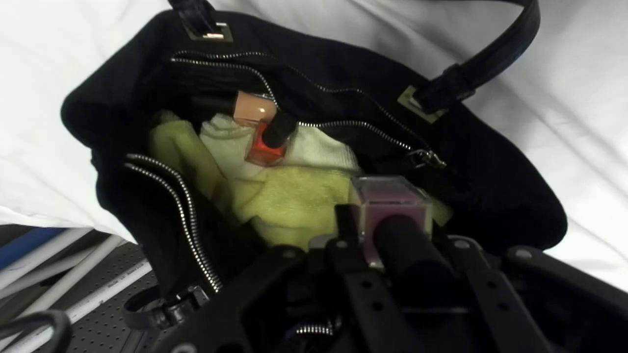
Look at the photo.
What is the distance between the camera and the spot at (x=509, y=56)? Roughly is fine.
18 cm
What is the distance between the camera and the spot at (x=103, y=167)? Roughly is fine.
20 cm
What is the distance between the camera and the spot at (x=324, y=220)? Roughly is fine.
29 cm
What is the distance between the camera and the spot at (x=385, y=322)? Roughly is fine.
8 cm
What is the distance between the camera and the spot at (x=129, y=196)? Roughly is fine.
21 cm
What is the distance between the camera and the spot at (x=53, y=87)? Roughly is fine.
36 cm
